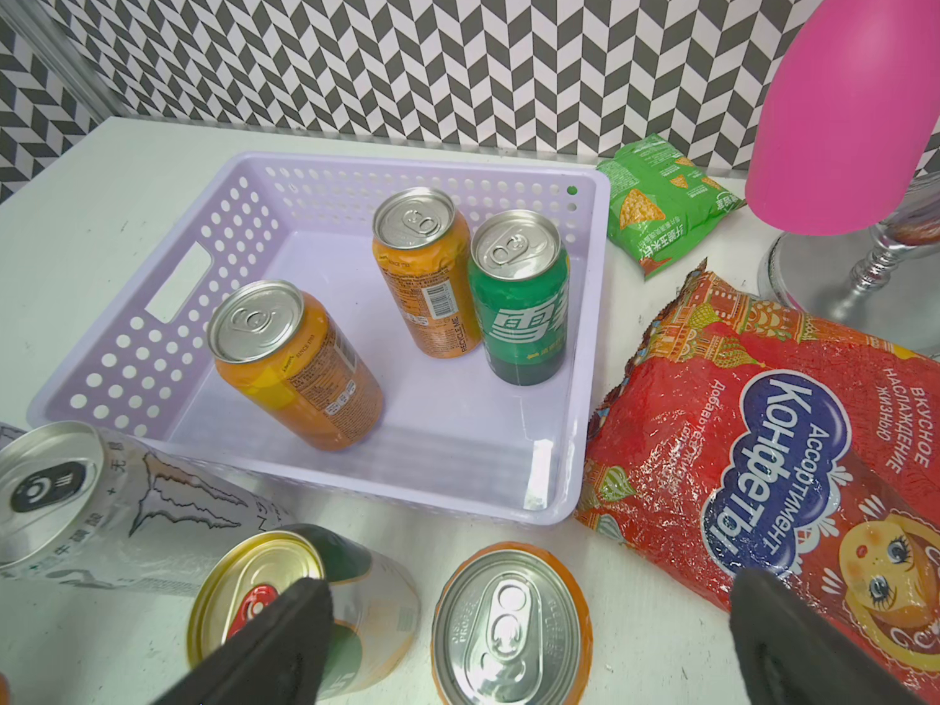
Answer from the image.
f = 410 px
Trimming one side off the image so that the red bag near [813, 462] stays in, which side goes, the right or left?

left

Where should a robot be, right or left of the red bag near [813, 462], to pull it away from the side edge of the picture it's nearest?

left

If the silver can near [136, 509] and the green can near [523, 321] swapped places, on which side of the silver can near [136, 509] would the green can near [523, 321] then be in the image, right or left?

left

